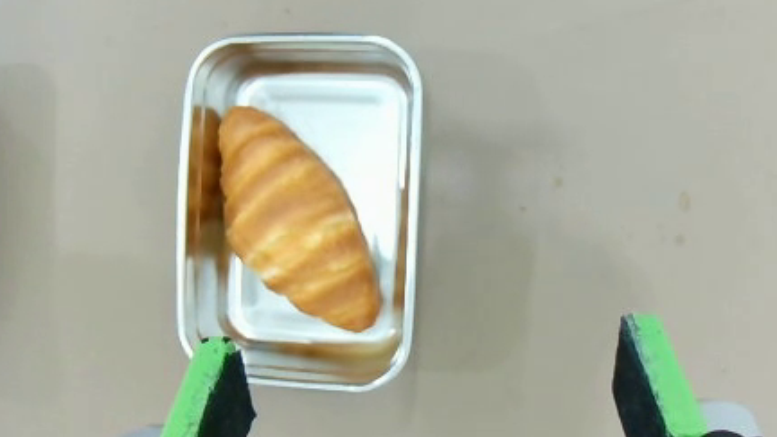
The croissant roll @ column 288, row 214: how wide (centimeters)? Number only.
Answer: 6.8
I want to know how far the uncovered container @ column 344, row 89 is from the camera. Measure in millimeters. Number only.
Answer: 385
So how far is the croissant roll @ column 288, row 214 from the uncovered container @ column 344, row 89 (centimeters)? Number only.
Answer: 8.7
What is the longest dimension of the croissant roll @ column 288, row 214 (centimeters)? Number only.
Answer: 12.9
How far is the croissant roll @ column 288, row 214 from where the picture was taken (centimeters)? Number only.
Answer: 34.7
